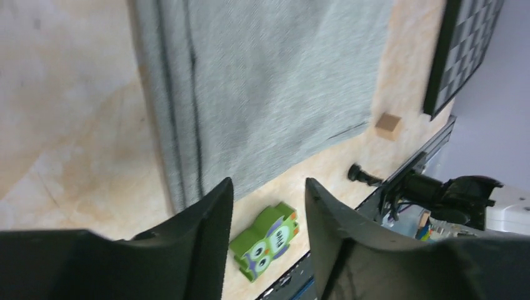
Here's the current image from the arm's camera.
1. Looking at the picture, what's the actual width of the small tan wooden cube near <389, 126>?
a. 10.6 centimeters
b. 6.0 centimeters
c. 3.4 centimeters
c.
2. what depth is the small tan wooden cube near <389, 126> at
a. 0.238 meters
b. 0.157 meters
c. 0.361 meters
c.
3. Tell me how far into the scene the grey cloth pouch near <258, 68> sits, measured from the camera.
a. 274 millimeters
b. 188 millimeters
b.
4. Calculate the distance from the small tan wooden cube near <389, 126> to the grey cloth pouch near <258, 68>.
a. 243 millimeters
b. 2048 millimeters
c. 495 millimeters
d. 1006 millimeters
a.
